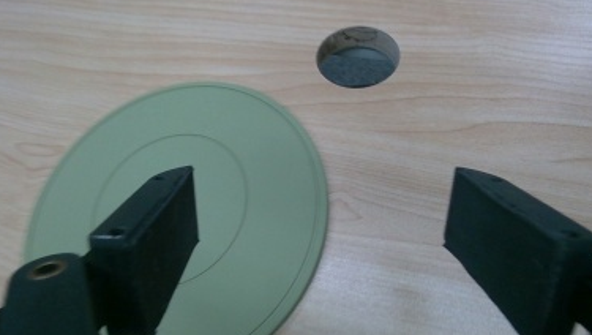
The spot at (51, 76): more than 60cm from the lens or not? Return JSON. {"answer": false}
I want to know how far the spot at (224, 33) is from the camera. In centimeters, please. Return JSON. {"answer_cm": 23.2}
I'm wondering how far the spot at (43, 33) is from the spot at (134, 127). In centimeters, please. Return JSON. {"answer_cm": 13.9}
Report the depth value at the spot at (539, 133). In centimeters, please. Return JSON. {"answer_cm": 17.1}
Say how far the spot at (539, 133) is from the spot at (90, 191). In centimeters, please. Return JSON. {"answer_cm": 23.7}
